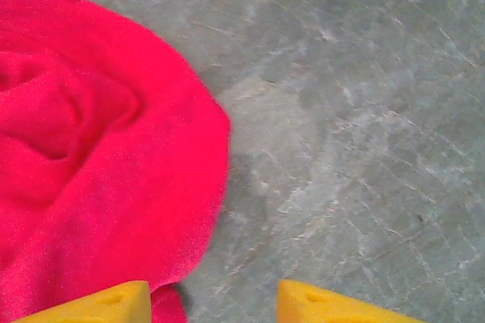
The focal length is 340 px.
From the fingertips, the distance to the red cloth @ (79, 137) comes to 16 centimeters.
